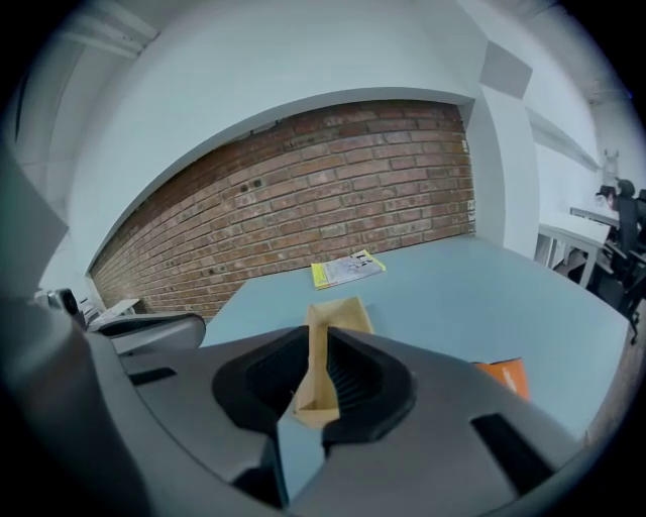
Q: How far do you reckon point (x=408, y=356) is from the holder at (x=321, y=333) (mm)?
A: Straight line: 305 mm.
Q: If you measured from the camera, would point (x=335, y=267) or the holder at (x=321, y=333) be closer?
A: It looks like the holder at (x=321, y=333) is nearer.
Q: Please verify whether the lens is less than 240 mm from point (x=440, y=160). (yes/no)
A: no
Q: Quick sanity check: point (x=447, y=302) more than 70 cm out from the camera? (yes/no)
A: no
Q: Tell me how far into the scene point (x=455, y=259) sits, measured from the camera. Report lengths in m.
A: 0.467 m or so.
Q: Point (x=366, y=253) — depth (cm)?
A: Roughly 66.1 cm.
